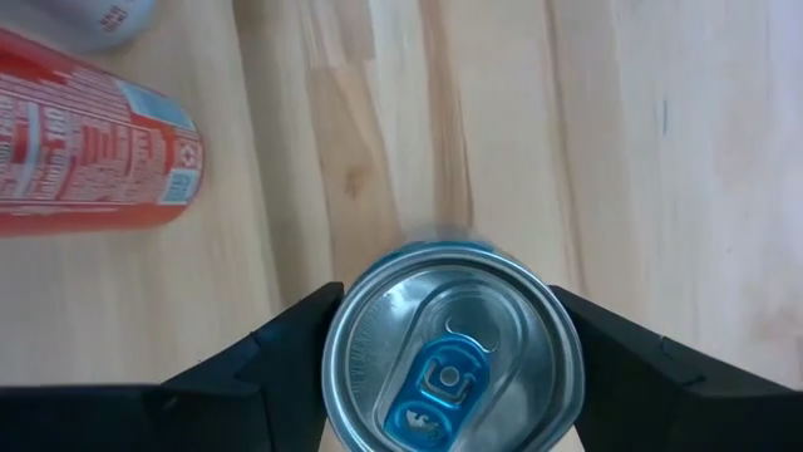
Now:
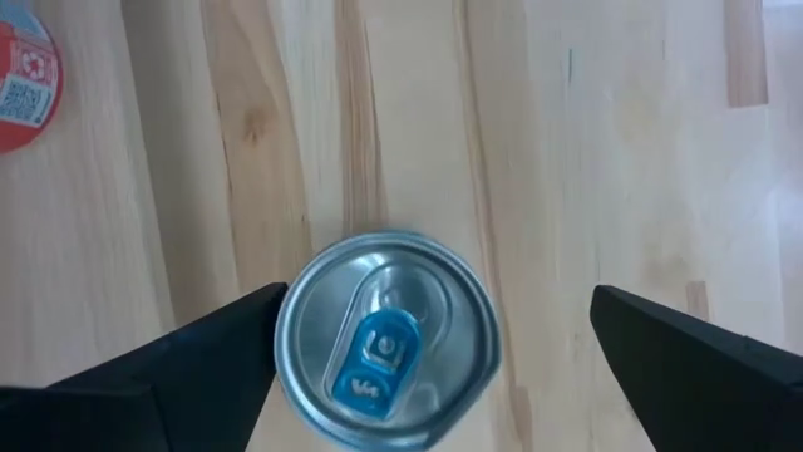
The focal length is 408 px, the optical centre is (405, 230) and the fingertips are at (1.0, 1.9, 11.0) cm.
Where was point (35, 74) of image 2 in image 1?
[188, 163]
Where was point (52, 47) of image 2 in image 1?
[197, 135]
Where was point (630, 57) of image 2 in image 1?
[731, 104]
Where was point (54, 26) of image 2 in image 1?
[197, 117]
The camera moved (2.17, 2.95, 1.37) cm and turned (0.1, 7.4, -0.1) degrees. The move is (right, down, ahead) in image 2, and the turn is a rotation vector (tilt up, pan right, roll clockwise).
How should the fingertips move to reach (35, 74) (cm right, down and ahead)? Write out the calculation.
In image 1: (188, 163)
Lens distortion: small
Without the rotation = (188, 163) rotated by (-0.1, -7.4, 0.1) degrees = (115, 158)
Parallax in y = 158 - 74 = 84 px
Pixels from centre = 158 - 230 = -72 px
Depth = (focal length * move down - pixels from centre * move ahead) / parallax = (408 * 2.95 - (-72) * 1.37) / 84 = (1203.6 - (-98.64)) / 84 = 1302.24 / 84 = 15.5 cm
Right of the camera ≈ -14.2 cm
Down from the camera ≈ -6.0 cm
From the fingertips = (right, down, depth) - fingertips = (-14.2, -6.0, 15.5) - (1.0, 1.9, 11.0) = (-15.2, -7.9, 4.5) cm
Would the fingertips close on that exact spot? no
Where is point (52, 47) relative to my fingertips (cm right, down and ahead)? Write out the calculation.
In image 1: (197, 135)
Lens distortion: small
Without the rotation = (197, 135) rotated by (-0.1, -7.4, 0.1) degrees = (126, 128)
Parallax in y = 128 - 47 = 81 px
Pixels from centre = 128 - 230 = -102 px
Depth = (focal length * move down - pixels from centre * move ahead) / parallax = (408 * 2.95 - (-102) * 1.37) / 81 = (1203.6 - (-139.74)) / 81 = 1343.34 / 81 = 16.6 cm
Right of the camera ≈ -14.6 cm
Down from the camera ≈ -7.5 cm
From the fingertips = (right, down, depth) - fingertips = (-14.6, -7.5, 16.6) - (1.0, 1.9, 11.0) = (-15.6, -9.4, 5.6) cm
Would the fingertips close on that exact spot? no
